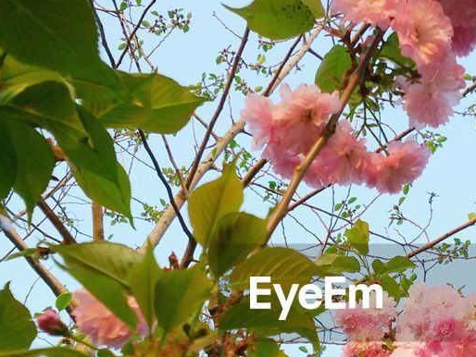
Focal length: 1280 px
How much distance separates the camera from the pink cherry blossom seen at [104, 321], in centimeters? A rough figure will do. 71
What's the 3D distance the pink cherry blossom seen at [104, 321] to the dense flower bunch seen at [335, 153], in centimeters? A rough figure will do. 21
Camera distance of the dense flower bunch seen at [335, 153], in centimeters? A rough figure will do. 84
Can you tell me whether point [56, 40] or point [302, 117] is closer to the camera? point [56, 40]
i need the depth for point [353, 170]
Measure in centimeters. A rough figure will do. 85
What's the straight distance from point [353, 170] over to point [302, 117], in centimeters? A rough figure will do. 6
